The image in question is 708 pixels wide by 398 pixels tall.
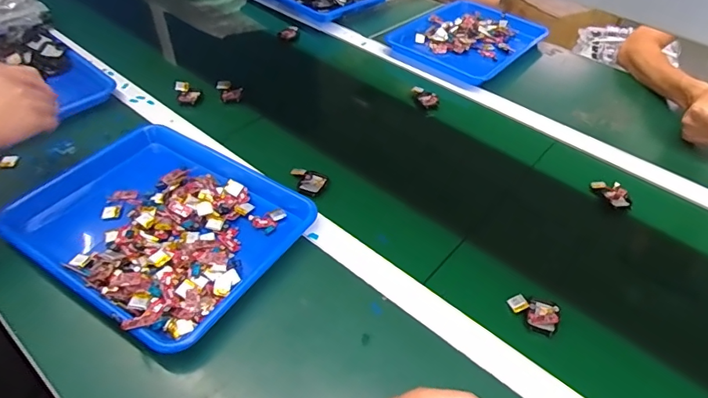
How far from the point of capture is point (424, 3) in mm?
1119

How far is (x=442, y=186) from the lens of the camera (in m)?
1.327

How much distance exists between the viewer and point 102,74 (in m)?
0.844

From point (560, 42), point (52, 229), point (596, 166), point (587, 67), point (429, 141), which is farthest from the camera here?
point (560, 42)

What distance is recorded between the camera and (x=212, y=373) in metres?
0.472

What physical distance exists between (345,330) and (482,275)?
18.3 centimetres

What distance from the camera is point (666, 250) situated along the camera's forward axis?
102.7 cm

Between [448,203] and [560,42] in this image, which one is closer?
[448,203]

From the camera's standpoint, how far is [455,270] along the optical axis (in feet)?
1.846

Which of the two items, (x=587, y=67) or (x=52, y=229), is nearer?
(x=52, y=229)

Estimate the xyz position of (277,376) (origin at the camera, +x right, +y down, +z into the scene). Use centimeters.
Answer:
(-7.6, 17.9, 46.8)

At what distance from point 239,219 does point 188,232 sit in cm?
6.3

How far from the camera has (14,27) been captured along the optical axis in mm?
925

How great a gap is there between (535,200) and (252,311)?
983 millimetres

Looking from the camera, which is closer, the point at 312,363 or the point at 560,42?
the point at 312,363

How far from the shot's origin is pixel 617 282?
1.090 meters

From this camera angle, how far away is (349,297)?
0.530m

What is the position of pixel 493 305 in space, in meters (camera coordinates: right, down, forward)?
(0.167, 0.127, 0.534)

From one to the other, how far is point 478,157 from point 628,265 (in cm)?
48.2

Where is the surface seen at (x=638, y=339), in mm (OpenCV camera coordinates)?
(703, 347, 1077)

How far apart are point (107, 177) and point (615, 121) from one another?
84.4 cm

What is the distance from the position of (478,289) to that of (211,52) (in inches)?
53.43

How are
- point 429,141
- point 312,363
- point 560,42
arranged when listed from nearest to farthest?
point 312,363, point 429,141, point 560,42
